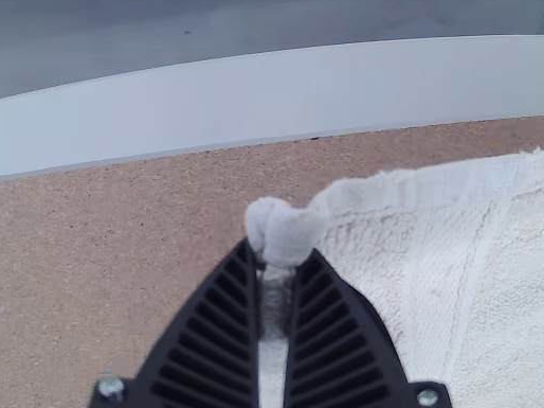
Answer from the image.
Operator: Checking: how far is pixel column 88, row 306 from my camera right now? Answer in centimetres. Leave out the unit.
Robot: 25.4
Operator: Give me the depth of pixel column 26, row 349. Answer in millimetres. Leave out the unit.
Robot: 248
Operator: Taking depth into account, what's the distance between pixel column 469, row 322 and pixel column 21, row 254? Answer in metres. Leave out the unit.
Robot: 0.201
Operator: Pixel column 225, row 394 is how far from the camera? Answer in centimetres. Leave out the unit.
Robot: 7.7
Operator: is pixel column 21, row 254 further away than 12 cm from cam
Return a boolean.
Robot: True
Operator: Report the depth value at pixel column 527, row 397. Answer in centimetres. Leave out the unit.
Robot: 18.4
